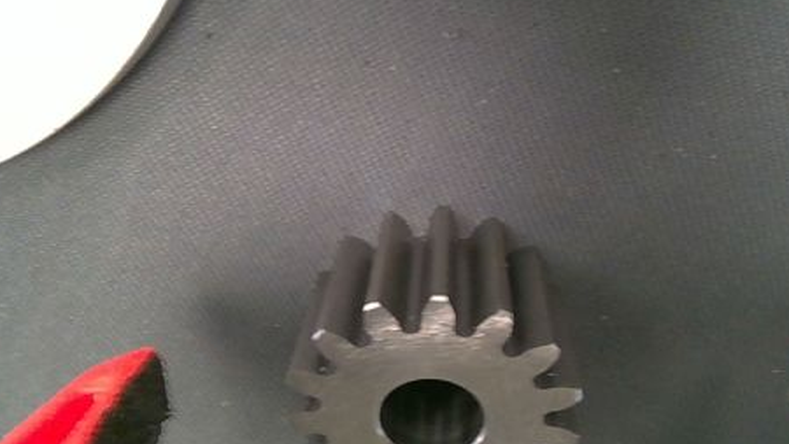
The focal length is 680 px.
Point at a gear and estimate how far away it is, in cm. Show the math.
Position in the image: (426, 371)
Edge pixels: (288, 380), (557, 345)
Span in the image = sqrt((557 - 288)^2 + (380 - 345)^2) = 271 px
Real span ≈ 3.5 cm
Distance from the camera = focal length * real span / span in the image = 680 * 3.5 / 271 = 8.8 cm
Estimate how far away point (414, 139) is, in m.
0.101
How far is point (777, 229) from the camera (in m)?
0.105
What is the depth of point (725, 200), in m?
0.104
